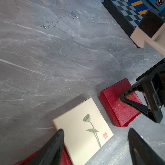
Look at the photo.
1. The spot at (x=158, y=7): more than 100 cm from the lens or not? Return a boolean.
false
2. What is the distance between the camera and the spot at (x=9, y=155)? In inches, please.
7.1
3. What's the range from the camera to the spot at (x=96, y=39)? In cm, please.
35.1
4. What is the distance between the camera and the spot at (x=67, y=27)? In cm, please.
34.3
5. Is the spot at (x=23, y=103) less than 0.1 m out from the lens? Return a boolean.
false
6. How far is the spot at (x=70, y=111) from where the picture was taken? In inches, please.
7.5
